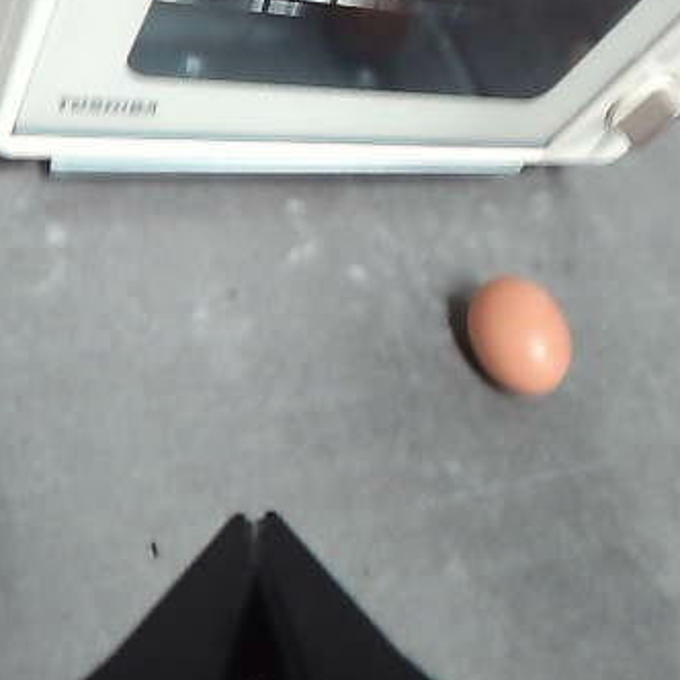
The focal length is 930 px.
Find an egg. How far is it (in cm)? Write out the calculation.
Location: (517, 328)
Endpoints: (492, 280), (548, 392)
Size in pixels = sqrt((548 - 492)^2 + (392 - 280)^2) = 125 px
Physical size: about 5.9 cm
Depth = focal length * physical size / size in pixels = 930 * 5.9 / 125 = 43.9 cm
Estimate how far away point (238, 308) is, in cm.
40.6
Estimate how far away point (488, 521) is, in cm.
40.5
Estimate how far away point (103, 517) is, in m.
0.331
